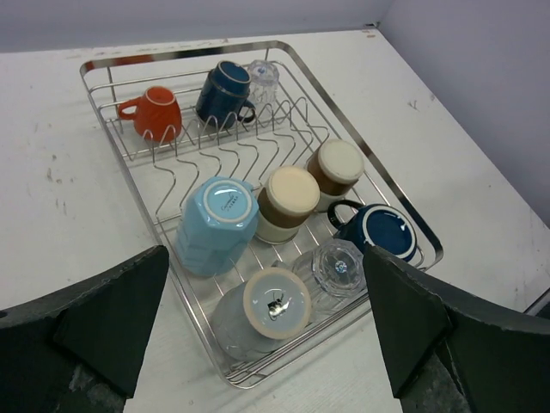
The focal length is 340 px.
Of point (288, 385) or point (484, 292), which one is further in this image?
point (484, 292)

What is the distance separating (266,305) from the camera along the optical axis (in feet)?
0.992

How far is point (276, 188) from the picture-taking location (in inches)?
14.94

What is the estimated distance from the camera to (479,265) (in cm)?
57.5

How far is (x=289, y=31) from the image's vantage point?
2.571 feet

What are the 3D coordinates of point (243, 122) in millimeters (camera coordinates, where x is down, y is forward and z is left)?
(-137, 533, 59)

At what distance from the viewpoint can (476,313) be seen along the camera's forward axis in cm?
7.3

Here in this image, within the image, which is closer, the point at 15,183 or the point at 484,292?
the point at 15,183

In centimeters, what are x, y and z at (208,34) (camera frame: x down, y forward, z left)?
(-35.6, 67.9, 14.7)

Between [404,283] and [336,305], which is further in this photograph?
[336,305]

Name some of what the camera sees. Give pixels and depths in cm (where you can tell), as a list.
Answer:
- clear glass (339, 266)
- pale cup (273, 303): 30.6 cm

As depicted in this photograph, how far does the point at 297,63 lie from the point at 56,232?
1.337 ft

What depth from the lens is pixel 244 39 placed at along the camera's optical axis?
27.43 inches

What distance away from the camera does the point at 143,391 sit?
1.121 feet

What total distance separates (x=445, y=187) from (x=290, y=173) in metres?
0.398

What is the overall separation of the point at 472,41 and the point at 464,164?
29.2 cm

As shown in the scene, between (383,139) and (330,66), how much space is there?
8.24 inches

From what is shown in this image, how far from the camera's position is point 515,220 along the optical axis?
666 millimetres
